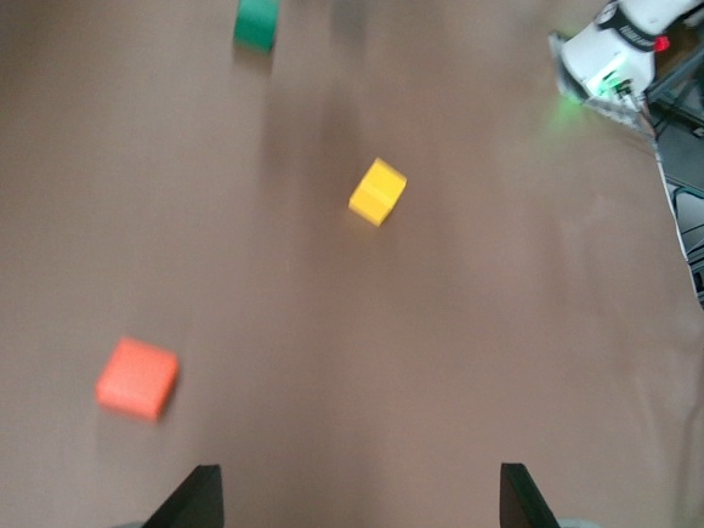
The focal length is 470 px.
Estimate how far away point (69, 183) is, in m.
0.490
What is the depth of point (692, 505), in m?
0.679
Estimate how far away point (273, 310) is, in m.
0.531
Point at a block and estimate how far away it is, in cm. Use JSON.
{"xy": [379, 191], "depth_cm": 59.4}
